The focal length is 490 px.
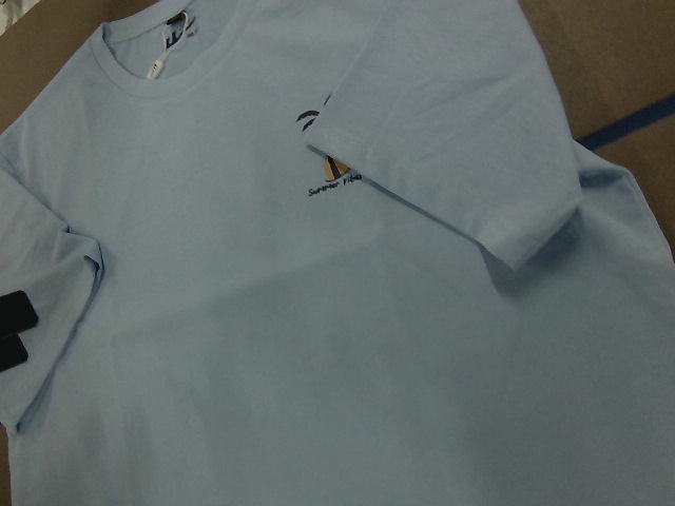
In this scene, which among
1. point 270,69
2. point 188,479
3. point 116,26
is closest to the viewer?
point 188,479

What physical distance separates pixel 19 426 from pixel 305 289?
0.983 feet

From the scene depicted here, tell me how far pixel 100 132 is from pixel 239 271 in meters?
0.206

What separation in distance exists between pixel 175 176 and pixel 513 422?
0.299 m

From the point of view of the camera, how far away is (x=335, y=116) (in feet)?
1.087

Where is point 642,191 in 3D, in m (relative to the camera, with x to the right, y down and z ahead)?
(0.158, -0.031, 0.253)

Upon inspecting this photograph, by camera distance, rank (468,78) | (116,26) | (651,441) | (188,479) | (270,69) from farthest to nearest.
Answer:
1. (116,26)
2. (270,69)
3. (188,479)
4. (468,78)
5. (651,441)

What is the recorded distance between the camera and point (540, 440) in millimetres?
254

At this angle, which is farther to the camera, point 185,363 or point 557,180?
point 185,363

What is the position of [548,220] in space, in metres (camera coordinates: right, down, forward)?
(0.109, -0.016, 0.252)

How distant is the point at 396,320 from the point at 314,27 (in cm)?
22.0

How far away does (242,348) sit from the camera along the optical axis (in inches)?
13.32

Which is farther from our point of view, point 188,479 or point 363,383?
point 188,479

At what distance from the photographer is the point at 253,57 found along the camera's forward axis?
376mm

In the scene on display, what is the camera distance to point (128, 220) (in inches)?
15.89

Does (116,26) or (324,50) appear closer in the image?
(324,50)

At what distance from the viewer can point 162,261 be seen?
38.1 centimetres

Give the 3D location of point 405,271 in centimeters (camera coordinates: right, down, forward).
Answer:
(4.1, 1.2, 29.9)

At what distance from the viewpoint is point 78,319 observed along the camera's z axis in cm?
41.0

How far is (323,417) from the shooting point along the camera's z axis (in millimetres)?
306

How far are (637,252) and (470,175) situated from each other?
9.5cm

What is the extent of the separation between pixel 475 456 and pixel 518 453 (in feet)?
0.075

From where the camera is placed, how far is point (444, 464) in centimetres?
27.2
